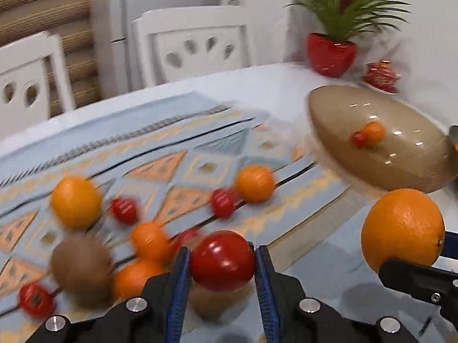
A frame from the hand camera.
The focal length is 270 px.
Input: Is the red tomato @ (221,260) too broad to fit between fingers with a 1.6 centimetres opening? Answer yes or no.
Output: yes
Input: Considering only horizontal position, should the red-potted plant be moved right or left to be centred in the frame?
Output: left
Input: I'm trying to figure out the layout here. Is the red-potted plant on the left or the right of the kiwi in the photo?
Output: right
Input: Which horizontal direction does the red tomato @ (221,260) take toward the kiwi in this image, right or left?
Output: left
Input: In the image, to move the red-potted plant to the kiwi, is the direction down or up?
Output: down
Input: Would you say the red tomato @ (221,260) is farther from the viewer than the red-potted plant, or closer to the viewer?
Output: closer
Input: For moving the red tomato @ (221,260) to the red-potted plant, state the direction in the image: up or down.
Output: up
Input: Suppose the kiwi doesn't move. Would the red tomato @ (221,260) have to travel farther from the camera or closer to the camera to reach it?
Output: farther
